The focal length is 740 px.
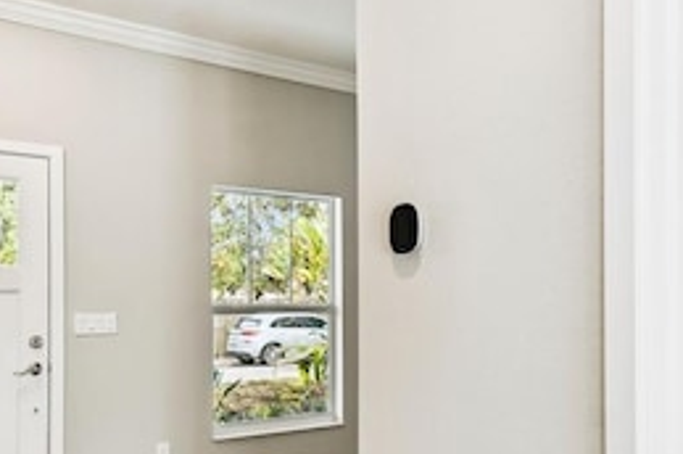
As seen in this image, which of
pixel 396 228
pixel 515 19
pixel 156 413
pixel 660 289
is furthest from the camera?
pixel 156 413

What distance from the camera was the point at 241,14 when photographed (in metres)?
4.22

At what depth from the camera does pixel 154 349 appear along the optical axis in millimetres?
4410

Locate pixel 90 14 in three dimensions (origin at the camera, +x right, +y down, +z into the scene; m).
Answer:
(-1.28, -1.10, 4.33)

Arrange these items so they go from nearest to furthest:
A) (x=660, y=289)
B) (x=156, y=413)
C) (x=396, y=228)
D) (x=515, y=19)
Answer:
(x=660, y=289), (x=515, y=19), (x=396, y=228), (x=156, y=413)

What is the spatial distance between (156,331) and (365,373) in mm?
3019

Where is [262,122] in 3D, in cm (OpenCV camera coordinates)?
(-45, -63, 488)

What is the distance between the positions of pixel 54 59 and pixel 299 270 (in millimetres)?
1828

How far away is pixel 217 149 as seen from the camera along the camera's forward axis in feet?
15.4

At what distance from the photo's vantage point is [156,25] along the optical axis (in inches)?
175

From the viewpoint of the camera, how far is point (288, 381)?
16.2 ft

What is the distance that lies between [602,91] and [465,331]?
0.49m

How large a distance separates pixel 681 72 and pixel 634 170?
0.56 ft

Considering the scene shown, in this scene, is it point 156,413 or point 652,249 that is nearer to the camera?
point 652,249

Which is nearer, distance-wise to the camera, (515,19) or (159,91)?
(515,19)

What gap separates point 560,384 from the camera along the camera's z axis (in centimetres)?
109

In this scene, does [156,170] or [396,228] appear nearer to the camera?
[396,228]

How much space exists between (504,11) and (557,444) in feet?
2.38

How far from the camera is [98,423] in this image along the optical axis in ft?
13.8

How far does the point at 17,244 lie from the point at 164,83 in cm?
123

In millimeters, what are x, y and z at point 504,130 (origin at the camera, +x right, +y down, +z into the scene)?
(283, -159, 1243)

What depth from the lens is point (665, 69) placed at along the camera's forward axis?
3.33 feet

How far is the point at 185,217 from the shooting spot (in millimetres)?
4571
